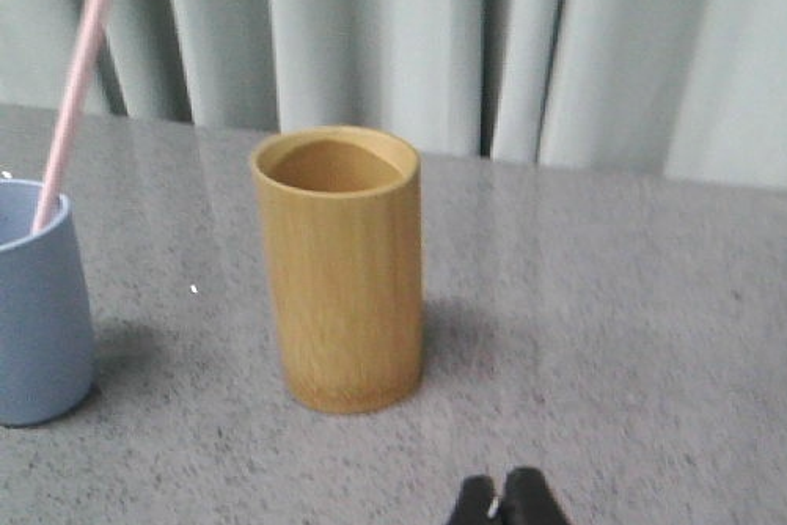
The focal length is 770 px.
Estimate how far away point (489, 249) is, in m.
0.574
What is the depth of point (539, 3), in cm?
63.3
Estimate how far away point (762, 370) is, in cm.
46.9
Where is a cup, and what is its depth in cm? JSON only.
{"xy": [351, 208], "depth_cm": 34.3}
